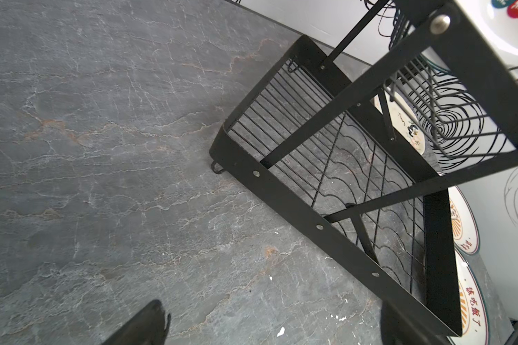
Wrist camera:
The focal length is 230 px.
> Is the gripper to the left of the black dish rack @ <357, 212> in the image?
Yes
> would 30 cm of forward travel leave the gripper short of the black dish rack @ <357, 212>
No
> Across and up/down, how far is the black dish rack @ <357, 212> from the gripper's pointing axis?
8.7 cm to the right, then 4.8 cm down
